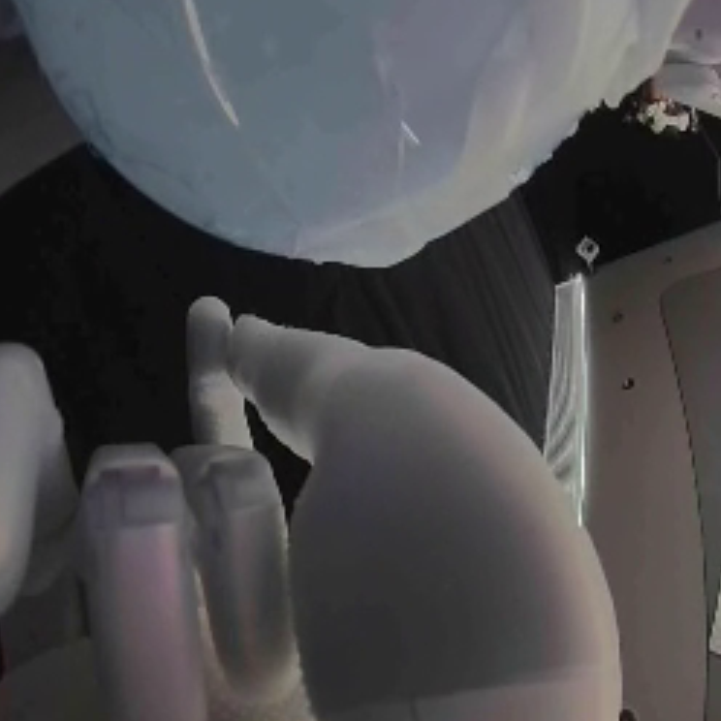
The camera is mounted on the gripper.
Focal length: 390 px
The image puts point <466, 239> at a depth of 1.5 meters.
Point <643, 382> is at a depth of 1.7 meters.
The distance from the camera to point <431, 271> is 1.3 meters.
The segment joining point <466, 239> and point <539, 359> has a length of 0.8 meters.
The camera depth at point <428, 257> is 1.3 meters.
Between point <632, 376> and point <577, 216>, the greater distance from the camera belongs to point <577, 216>.
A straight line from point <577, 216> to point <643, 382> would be 1.0 meters long.
